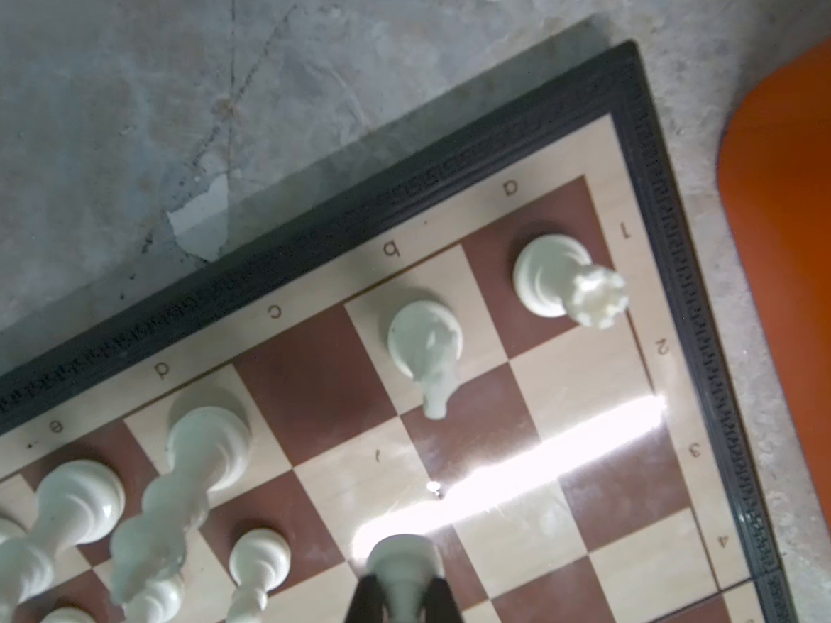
<question>If a detector's box slid from the white pawns onto the white pawn by mistake, did it slide right or left?
A: right B: left</question>
<answer>A</answer>
<question>Scanning the photo from left to right, which object comes up first: the white pawn or the white pawns?
A: the white pawns B: the white pawn</question>
<answer>A</answer>
